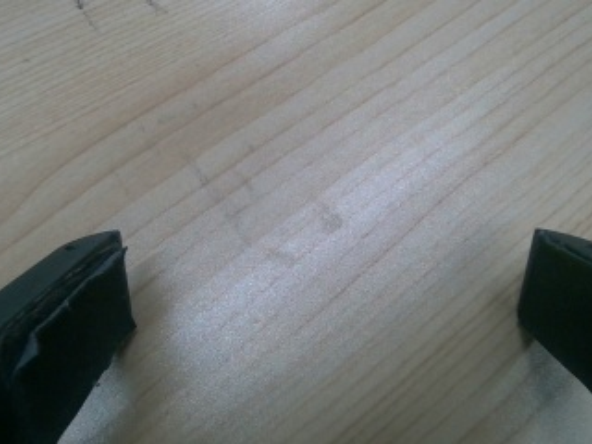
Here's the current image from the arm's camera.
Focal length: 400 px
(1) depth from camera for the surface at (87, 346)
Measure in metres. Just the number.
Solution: 0.070
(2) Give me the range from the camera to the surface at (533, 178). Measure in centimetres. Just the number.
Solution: 11.5
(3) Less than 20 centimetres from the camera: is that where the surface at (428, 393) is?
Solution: yep
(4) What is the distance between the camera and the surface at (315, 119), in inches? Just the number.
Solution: 4.7
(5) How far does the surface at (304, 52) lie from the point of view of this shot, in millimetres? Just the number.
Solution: 129
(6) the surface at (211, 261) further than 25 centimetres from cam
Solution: nope
